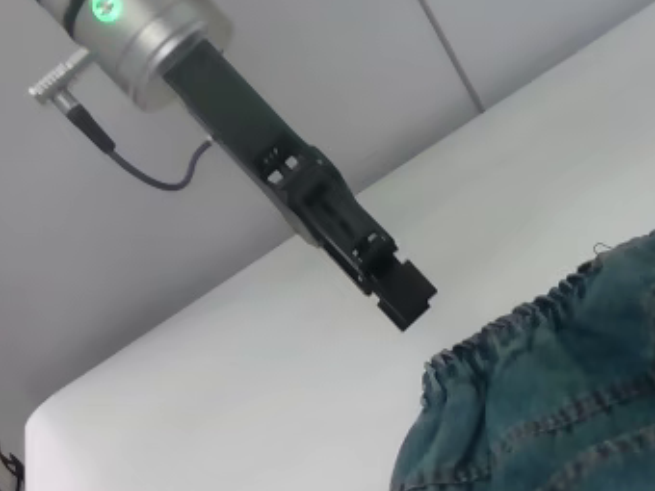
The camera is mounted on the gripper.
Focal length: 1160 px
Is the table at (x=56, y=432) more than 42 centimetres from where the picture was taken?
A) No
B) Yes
B
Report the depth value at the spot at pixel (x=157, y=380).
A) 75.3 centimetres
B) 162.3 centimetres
A
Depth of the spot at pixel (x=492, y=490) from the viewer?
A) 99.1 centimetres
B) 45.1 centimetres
B
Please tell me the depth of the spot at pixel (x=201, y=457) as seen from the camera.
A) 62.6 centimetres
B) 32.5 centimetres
A
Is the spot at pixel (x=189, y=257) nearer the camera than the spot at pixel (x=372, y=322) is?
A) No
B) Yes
A
